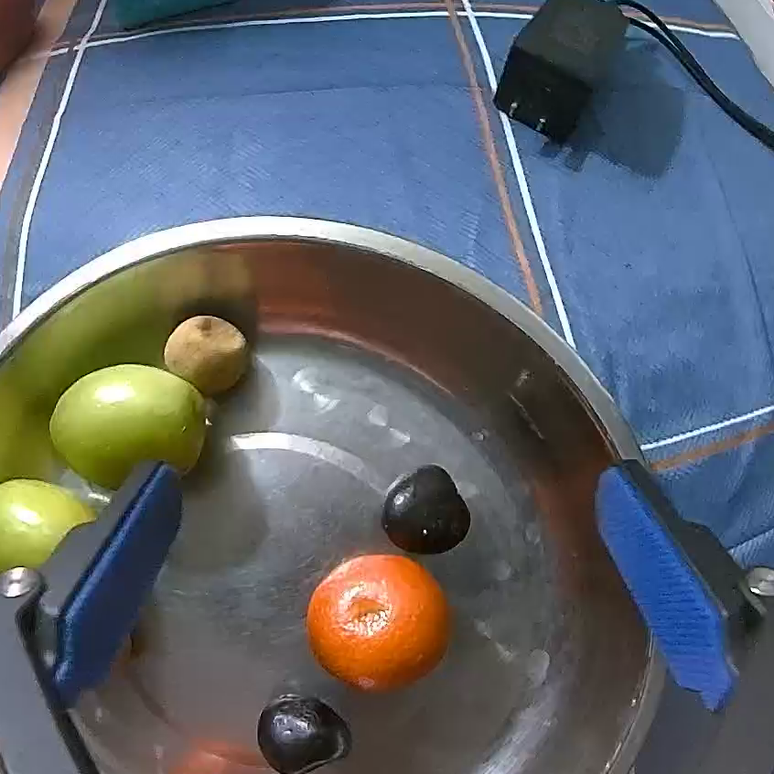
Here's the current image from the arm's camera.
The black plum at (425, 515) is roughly 24 mm across.
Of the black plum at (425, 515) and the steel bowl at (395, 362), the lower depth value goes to the black plum.
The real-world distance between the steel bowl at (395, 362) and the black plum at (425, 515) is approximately 53 mm.
